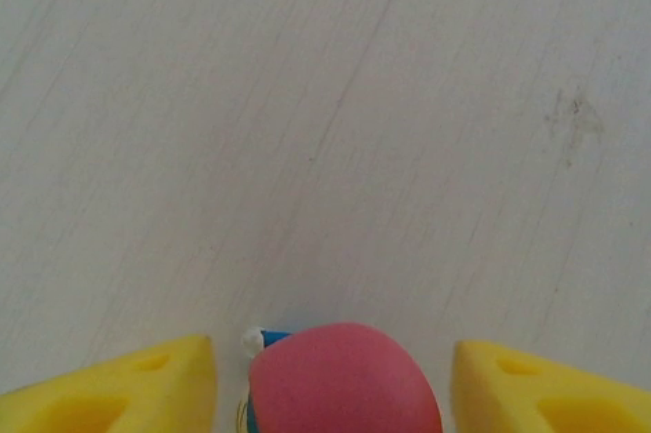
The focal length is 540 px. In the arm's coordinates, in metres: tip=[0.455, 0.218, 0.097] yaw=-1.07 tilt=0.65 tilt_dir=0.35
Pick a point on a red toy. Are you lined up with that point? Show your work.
Red toy: at (345, 407)
Going straight down, the gripper lands at: (334, 365)
Offset right in the picture: about -0.001 m
Offset up in the picture: about 0.000 m
Picture right, in the arm's axes = (cos(yaw), sin(yaw)) = (cos(-1.07), sin(-1.07)) = (0.480, -0.877)
Picture up, in the arm's axes = (-sin(yaw), cos(yaw)) = (0.877, 0.480)
Move = offset right * picture right + offset up * picture up = -0.001 * (0.480, -0.877) + 0.000 * (0.877, 0.480) = (0.000, 0.001) m
New position = tip + move = (0.455, 0.218) + (0.000, 0.001) = (0.455, 0.219) m
Distance to move = sqrt(0.000^2 + 0.001^2) = 0.001 m
Lined up (within 0.02 m)? 0.001 < 0.02, so yes
